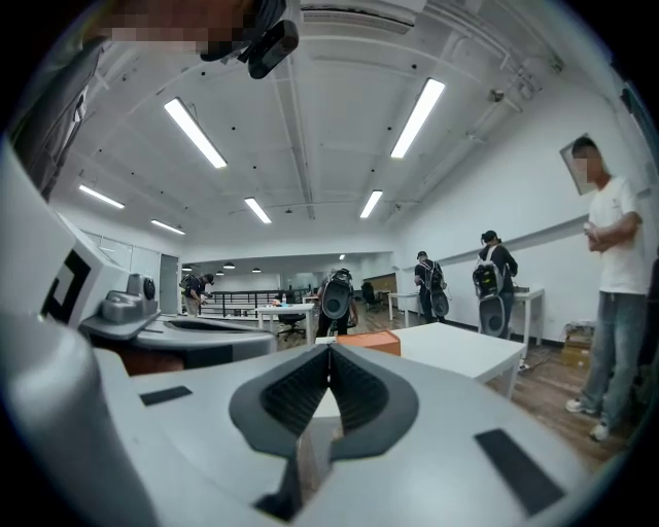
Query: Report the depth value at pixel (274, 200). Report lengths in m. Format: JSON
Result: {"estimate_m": 3.86}
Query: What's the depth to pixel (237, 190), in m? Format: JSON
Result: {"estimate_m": 3.30}
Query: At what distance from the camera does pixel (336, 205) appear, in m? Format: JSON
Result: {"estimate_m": 4.29}
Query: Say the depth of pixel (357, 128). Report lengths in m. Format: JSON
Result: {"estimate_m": 1.96}
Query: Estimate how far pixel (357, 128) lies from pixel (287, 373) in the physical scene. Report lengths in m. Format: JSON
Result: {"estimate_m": 2.97}
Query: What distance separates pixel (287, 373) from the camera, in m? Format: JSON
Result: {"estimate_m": 0.06}
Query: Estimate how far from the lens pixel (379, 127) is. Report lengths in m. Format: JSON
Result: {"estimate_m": 1.90}
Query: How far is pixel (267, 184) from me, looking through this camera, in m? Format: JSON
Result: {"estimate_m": 3.28}
